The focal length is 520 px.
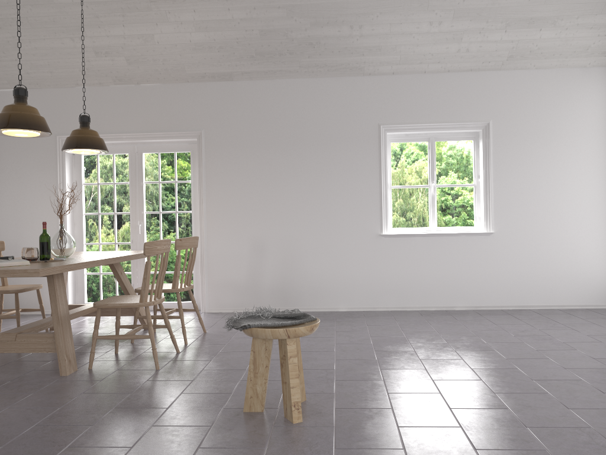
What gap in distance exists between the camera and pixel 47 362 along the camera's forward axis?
390cm

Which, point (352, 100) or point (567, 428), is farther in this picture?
point (352, 100)

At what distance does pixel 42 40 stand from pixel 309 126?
9.81 feet

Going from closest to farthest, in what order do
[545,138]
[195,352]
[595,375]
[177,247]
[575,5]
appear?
[595,375] < [195,352] < [177,247] < [575,5] < [545,138]

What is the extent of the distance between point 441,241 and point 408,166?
95 centimetres

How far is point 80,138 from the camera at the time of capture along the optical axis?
15.6ft

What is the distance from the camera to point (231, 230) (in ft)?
19.7

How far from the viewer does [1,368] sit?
3.76 metres

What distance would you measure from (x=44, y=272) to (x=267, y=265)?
2957 millimetres

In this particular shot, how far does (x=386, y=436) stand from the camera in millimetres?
2433

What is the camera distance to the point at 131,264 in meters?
6.27

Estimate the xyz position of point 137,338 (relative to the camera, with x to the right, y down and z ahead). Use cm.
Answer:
(-117, 78, 371)

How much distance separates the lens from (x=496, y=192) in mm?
5815

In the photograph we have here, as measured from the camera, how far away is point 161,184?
6271 millimetres

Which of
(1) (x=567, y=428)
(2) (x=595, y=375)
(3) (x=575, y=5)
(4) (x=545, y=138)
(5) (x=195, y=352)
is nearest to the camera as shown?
(1) (x=567, y=428)

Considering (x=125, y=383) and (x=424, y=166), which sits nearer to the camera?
(x=125, y=383)

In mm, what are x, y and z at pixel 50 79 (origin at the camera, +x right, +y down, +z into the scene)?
(-2898, -1698, 6012)

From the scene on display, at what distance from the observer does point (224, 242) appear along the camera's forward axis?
601cm

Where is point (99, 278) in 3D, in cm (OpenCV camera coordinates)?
(-244, 62, 631)

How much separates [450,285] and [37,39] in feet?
17.0

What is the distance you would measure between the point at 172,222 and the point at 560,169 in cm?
445

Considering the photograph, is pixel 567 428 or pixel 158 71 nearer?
pixel 567 428

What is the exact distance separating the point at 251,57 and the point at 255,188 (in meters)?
1.43
